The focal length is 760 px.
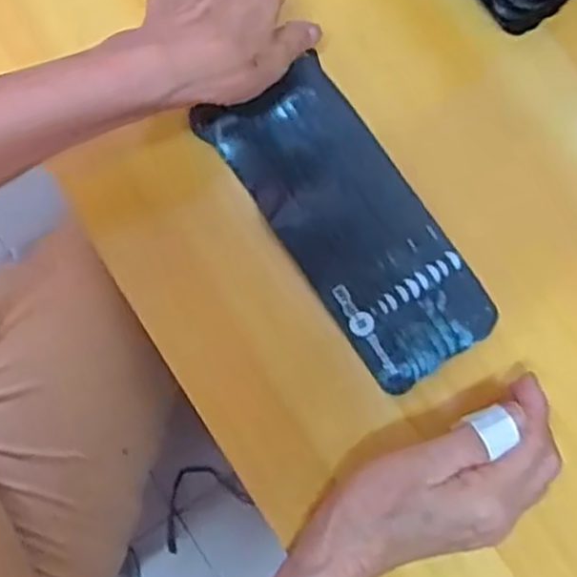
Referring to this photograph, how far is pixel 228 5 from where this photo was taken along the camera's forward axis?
350mm

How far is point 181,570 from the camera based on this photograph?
2.850 feet

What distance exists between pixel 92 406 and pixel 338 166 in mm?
205

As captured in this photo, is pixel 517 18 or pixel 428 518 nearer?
pixel 428 518

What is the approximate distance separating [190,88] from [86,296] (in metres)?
0.172

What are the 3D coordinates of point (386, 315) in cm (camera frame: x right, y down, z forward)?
(5.2, 1.4, 43.4)

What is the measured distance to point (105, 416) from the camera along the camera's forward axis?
17.79 inches

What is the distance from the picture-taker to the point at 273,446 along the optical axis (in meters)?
0.435

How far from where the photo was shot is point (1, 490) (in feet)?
1.462

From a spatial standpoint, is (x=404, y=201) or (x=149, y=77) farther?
(x=404, y=201)

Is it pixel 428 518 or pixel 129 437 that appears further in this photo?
pixel 129 437

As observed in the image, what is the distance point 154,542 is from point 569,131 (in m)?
0.650

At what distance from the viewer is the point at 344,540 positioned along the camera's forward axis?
14.55 inches

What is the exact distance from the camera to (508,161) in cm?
45.6

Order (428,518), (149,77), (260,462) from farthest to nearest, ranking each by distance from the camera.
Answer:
(260,462), (428,518), (149,77)

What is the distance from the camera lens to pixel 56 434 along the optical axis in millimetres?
449

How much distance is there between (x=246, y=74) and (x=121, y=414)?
0.718ft

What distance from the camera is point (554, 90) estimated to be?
0.469m

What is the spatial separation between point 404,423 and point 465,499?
0.230 feet

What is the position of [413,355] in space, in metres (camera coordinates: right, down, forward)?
(0.066, 0.036, 0.434)

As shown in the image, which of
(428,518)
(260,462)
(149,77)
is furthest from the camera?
(260,462)

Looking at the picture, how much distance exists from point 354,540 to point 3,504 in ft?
0.709

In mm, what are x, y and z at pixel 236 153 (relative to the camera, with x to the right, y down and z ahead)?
(-31, -78, 434)
